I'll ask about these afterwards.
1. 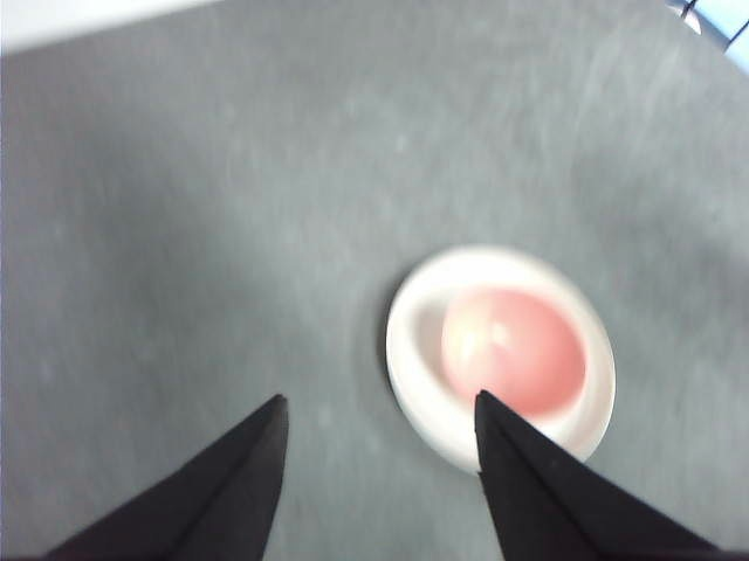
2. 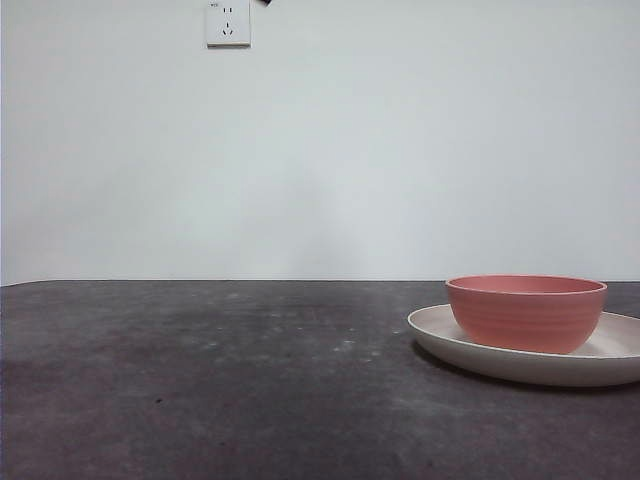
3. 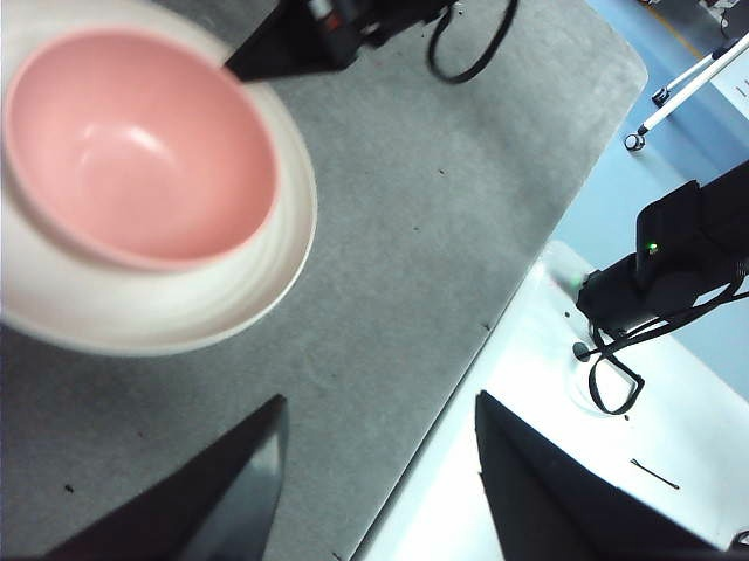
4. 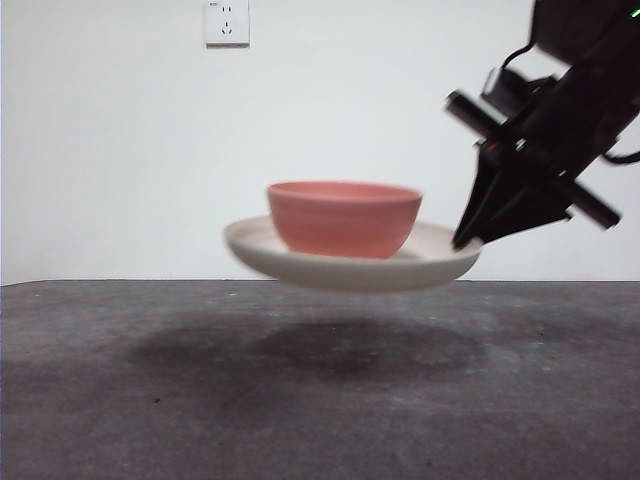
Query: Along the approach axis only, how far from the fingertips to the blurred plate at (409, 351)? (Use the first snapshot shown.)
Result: 298 millimetres ahead.
